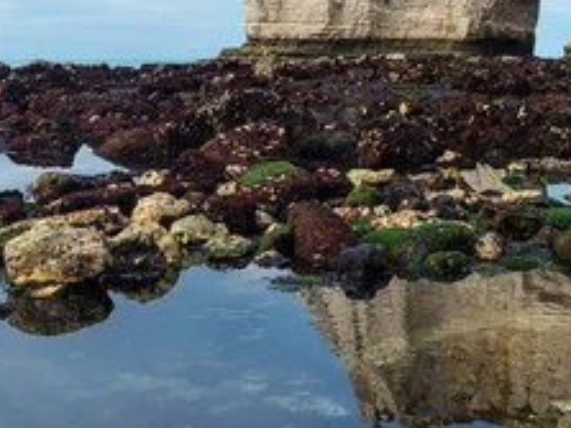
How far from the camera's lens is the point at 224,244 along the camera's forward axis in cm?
795

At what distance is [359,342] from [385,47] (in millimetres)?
33114

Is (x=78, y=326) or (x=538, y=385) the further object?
(x=78, y=326)

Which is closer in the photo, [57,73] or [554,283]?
[554,283]

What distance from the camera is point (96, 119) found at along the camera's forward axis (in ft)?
55.1

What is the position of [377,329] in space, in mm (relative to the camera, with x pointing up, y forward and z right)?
(-756, 5908, 622)

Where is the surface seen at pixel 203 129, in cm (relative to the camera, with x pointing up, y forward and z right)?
(140, 1441, -132)

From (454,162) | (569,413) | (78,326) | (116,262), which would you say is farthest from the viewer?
(454,162)

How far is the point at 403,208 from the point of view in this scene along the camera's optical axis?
8.65 m

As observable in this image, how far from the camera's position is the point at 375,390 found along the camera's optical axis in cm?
494

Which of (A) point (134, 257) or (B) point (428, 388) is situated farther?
(A) point (134, 257)

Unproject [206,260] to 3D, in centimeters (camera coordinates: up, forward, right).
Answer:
(-39, 783, -68)

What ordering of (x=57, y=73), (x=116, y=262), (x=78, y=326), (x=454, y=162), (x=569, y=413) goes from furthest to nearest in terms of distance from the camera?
(x=57, y=73), (x=454, y=162), (x=116, y=262), (x=78, y=326), (x=569, y=413)

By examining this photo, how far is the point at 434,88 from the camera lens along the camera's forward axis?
66.6 ft

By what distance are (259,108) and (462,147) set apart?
390cm

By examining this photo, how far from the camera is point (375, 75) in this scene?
22.9m

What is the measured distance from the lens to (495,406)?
4681mm

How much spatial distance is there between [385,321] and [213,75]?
20.1 m

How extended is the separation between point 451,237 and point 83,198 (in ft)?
13.4

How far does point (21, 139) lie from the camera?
50.4 ft

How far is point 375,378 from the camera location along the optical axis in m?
5.10

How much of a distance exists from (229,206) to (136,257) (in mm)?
1455

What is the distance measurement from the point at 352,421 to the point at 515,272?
2.88 metres
